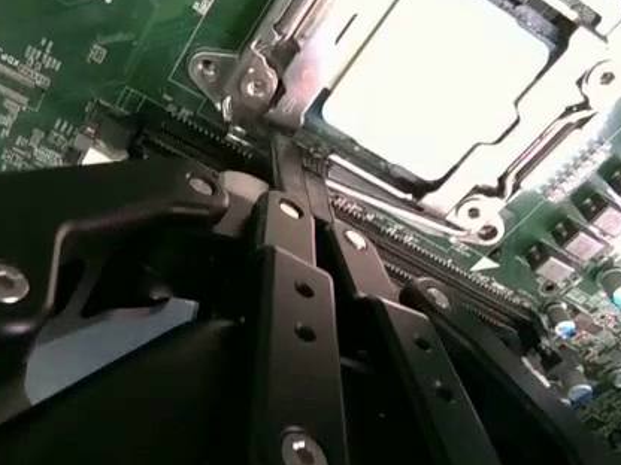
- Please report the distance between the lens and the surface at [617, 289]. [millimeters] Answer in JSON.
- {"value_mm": 185}
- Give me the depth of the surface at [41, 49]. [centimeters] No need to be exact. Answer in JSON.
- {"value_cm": 14}
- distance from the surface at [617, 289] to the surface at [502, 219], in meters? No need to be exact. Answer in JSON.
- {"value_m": 0.04}
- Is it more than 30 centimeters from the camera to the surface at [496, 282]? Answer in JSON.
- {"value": false}
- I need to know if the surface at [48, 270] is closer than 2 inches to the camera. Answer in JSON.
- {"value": false}
